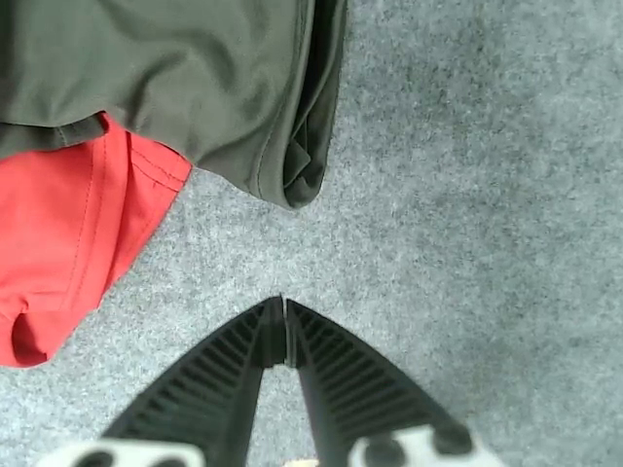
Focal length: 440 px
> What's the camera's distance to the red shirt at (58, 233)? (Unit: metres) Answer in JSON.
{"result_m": 0.198}
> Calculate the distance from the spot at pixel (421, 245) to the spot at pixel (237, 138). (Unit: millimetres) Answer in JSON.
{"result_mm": 109}
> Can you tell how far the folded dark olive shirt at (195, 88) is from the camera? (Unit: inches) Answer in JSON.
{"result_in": 7.7}
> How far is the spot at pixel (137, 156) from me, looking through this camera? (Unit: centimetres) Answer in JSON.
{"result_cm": 21.6}
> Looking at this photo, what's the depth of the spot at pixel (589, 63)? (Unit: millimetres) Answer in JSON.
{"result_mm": 211}
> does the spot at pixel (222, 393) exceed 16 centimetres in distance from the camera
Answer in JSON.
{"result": false}
